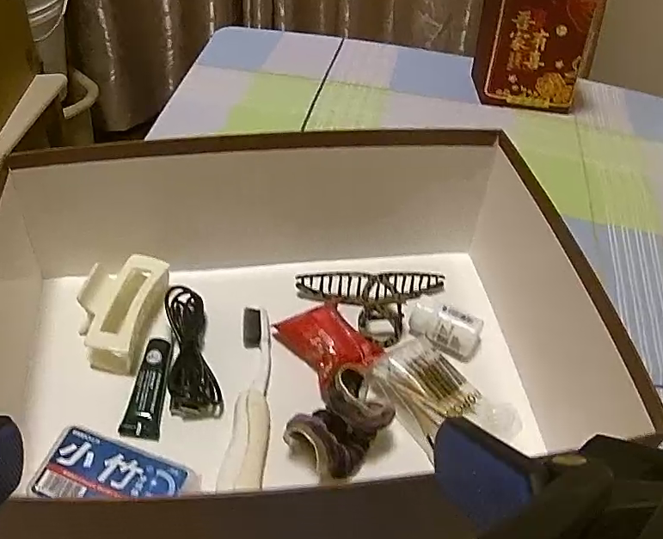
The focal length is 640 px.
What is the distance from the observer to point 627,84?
4.156 feet

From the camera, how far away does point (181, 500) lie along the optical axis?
22.7 centimetres

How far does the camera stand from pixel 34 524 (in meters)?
0.229

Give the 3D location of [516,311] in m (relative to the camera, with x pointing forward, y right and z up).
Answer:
(0.430, 0.129, -0.029)

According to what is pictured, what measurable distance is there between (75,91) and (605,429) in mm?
1672

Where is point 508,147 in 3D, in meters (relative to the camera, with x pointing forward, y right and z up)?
(0.422, 0.123, 0.082)

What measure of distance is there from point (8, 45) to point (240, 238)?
1033mm

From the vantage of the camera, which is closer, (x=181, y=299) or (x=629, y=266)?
(x=181, y=299)

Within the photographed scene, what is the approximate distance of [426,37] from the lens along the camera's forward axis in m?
1.617

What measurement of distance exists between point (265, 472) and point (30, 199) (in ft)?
0.776

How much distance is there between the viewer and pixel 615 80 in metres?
1.353

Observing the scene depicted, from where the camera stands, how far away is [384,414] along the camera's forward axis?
351 millimetres

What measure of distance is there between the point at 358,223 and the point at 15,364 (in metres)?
0.257

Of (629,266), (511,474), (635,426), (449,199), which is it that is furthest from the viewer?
(629,266)

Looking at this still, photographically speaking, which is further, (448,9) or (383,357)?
(448,9)

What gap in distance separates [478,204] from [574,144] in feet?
0.785

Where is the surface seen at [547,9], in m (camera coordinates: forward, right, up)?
(0.585, 0.226, 0.258)

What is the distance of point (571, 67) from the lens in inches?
24.96

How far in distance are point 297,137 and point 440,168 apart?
10.6 cm

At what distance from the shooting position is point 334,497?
24.2cm

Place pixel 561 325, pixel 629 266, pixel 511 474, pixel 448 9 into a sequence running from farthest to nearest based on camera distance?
1. pixel 448 9
2. pixel 629 266
3. pixel 561 325
4. pixel 511 474

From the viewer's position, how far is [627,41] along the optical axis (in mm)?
1258

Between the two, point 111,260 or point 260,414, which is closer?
point 260,414
